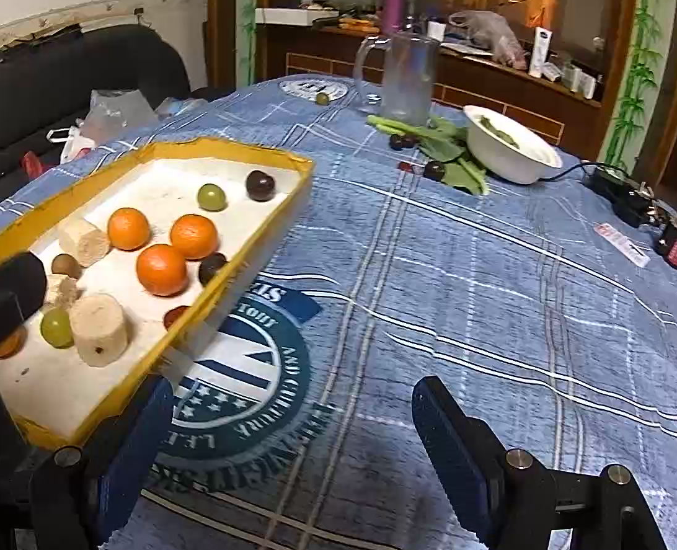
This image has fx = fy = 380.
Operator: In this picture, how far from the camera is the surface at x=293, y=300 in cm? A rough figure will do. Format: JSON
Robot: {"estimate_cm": 25}
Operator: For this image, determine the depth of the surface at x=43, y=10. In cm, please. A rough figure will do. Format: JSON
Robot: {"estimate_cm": 74}
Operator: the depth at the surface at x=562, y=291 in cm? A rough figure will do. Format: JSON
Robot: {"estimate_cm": 30}
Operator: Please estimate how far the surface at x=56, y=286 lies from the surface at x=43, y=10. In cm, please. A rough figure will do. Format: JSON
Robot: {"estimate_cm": 130}
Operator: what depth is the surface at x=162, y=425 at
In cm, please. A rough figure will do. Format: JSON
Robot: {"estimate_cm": 9}
